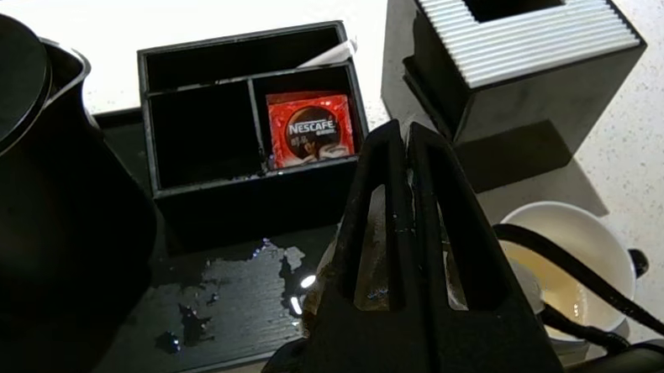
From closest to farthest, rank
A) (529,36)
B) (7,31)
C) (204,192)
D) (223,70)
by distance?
(7,31), (529,36), (204,192), (223,70)

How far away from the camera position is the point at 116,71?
0.53 m

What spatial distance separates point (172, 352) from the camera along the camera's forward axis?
39.5 centimetres

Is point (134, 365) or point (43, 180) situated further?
point (134, 365)

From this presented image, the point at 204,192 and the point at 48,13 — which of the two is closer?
the point at 204,192

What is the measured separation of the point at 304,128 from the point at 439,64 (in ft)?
0.41

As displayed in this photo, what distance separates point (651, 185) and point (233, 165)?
1.199ft

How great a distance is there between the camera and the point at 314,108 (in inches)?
17.19

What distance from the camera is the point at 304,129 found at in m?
0.43

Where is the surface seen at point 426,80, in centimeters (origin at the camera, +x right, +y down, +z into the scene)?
(6.9, -7.7, 38.8)

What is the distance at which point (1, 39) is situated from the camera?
0.30 metres

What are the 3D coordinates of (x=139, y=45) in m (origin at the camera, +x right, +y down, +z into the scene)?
(-0.189, -0.140, 0.545)

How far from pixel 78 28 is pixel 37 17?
0.155ft

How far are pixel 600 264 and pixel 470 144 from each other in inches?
4.58

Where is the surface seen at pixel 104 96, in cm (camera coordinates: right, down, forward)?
(-21.0, -8.5, 51.6)

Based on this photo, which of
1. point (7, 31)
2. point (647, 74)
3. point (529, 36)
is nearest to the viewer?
point (7, 31)

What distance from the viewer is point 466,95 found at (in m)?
0.33

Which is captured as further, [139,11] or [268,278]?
[139,11]

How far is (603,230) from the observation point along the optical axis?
1.121ft

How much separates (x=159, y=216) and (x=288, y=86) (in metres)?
0.15

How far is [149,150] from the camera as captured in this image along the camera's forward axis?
400 mm

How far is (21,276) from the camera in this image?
1.189ft

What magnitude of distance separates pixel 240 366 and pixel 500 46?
0.28 metres
